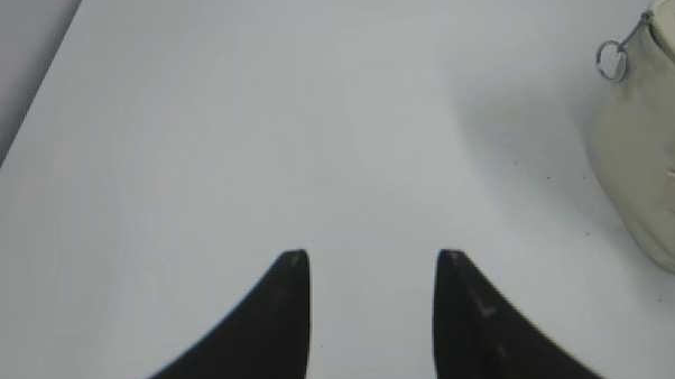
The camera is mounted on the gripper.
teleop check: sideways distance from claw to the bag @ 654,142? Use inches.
right 7.6 inches
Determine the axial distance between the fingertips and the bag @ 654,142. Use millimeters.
244 millimeters
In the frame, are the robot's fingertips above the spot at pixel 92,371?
yes
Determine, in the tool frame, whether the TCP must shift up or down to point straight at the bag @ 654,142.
down
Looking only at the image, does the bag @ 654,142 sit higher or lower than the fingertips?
higher
